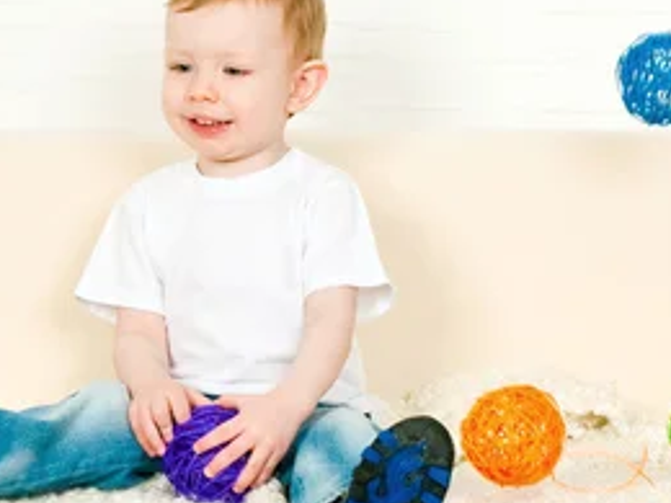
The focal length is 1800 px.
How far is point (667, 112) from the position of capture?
1.90m

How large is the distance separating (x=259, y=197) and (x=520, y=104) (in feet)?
2.64

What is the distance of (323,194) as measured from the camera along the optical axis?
6.23 feet

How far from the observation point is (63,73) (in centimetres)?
252

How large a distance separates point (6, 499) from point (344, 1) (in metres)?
1.05

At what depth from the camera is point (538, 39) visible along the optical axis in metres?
2.63

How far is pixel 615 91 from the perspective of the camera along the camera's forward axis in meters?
2.64

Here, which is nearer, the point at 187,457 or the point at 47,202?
the point at 187,457

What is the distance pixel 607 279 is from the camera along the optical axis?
218 centimetres

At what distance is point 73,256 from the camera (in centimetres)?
213

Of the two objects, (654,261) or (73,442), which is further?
(654,261)

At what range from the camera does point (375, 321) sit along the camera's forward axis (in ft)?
7.09

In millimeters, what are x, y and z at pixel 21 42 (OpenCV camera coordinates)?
(-441, -294, 2509)

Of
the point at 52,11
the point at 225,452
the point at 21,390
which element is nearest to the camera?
the point at 225,452

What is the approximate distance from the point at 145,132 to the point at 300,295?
0.61m

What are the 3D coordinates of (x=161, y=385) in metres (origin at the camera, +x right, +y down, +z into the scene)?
(-0.17, 0.13, 1.80)

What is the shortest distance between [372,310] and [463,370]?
26cm

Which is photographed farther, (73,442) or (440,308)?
(440,308)

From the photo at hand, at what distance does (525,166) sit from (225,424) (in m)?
0.64

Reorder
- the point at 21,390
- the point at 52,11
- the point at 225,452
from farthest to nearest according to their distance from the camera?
1. the point at 52,11
2. the point at 21,390
3. the point at 225,452

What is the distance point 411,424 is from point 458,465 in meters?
0.45

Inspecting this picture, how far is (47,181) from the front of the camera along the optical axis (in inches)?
84.4

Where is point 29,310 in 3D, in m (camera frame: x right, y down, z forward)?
(-0.36, 0.07, 2.12)
